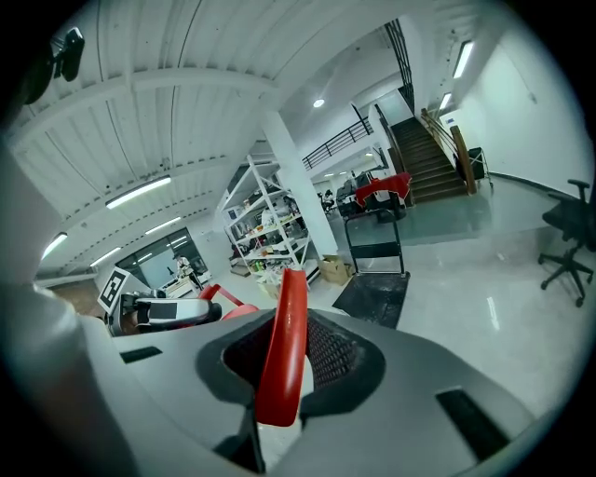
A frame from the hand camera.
**Depth check: which is nearer the camera, the surface at (251, 115) or the surface at (216, 156)?**
surface at (251, 115)

**Find the difference in distance from the camera, the surface at (378, 189) versus the surface at (398, 260). In m, please. Digits only.**
0.43

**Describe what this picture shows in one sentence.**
A fisheye view over a grey device with a red curved piece in front shows a bright indoor workspace with a black platform cart, white storage shelves, a staircase and an office chair.

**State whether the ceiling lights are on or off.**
On

**Give the depth of the cart at (374, 292) relative to the camera. In m, please. Digits only.**
1.12

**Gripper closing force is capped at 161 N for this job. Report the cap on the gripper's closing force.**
The gripper's closing force is capped at 161 N.

